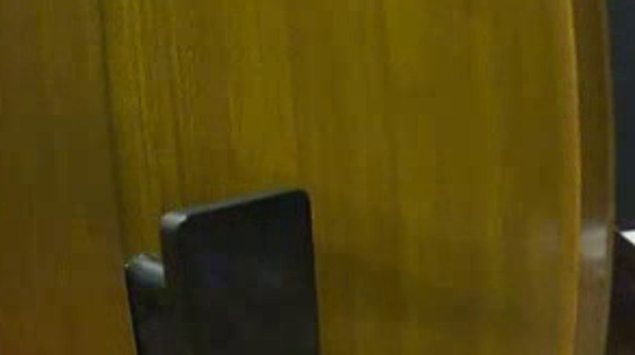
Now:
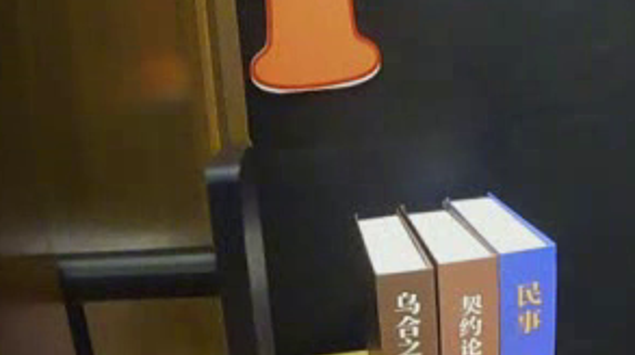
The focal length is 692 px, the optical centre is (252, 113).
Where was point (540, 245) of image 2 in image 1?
out of view
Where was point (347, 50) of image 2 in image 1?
hidden
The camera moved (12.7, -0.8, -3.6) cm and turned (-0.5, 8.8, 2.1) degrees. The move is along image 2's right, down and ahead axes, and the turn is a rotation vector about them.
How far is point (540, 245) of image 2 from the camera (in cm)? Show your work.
Match in image 1: out of view, so can't triangulate
Estimated depth ≈ 38.4 cm
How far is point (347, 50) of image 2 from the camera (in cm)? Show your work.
Match in image 1: hidden, so can't triangulate
Estimated depth ≈ 86.1 cm
